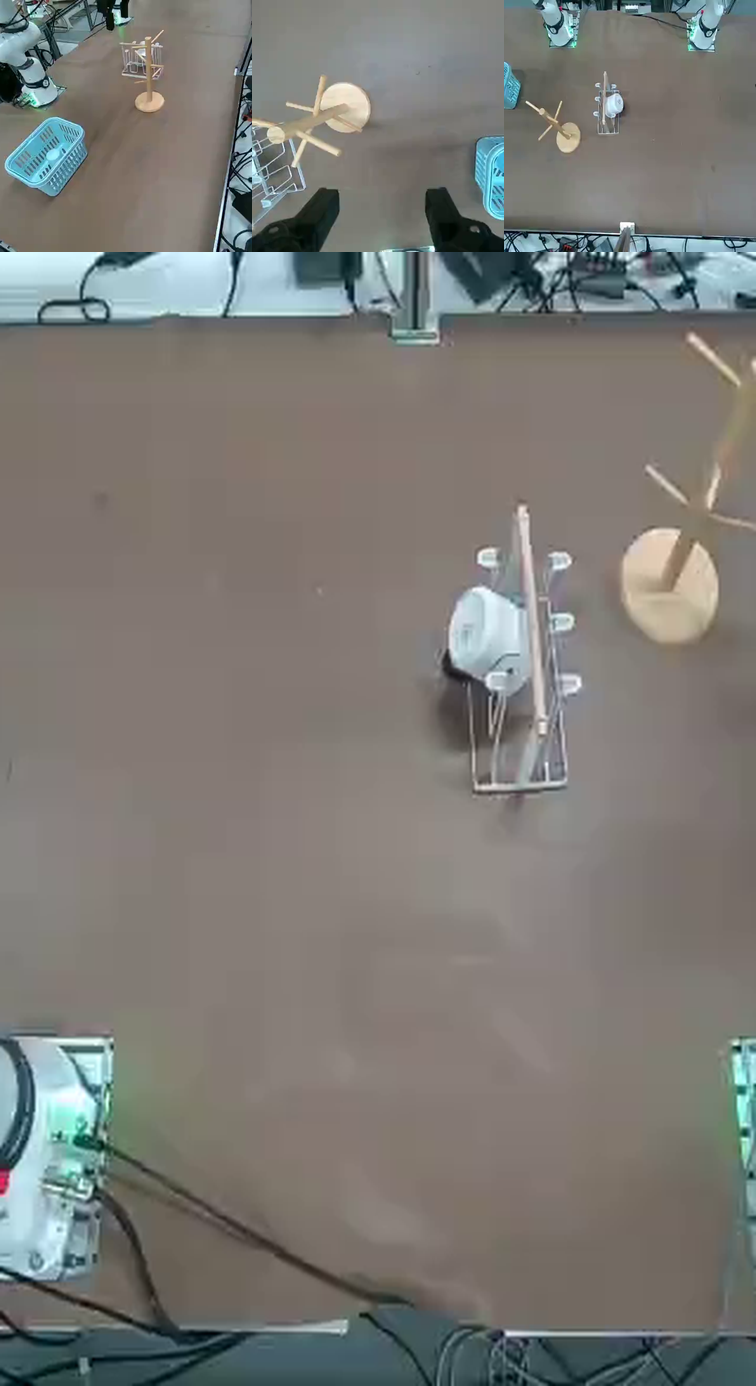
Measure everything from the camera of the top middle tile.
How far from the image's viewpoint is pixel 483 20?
1.725 ft

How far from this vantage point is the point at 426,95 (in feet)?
1.921

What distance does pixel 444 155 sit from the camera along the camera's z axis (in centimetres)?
61.7

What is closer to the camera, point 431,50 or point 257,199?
point 431,50

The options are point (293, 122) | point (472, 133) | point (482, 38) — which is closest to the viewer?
point (293, 122)

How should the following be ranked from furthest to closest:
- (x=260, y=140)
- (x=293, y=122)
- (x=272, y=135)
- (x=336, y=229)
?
(x=336, y=229)
(x=260, y=140)
(x=293, y=122)
(x=272, y=135)

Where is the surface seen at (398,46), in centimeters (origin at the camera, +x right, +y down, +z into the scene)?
(5.7, -22.4, 56.6)

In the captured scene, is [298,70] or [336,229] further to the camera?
[336,229]

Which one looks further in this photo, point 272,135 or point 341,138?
point 341,138

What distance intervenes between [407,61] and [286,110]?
1.279 ft

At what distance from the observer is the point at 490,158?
45.3cm

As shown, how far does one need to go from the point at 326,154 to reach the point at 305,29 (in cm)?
37.0

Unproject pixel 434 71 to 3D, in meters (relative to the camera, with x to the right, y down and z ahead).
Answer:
(0.161, -0.155, 0.569)

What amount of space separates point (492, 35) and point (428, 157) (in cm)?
39.2

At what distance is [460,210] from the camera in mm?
650

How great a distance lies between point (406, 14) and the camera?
54.6 centimetres

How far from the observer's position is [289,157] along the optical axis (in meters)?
0.675

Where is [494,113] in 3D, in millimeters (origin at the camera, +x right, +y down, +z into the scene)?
(347, -37, 573)

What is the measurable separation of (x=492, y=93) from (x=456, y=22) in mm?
223

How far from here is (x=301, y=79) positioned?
61.7 centimetres

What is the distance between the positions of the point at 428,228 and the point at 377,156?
31.0cm

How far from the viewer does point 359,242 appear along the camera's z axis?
718 mm

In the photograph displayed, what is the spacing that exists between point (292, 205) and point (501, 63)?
2.631ft
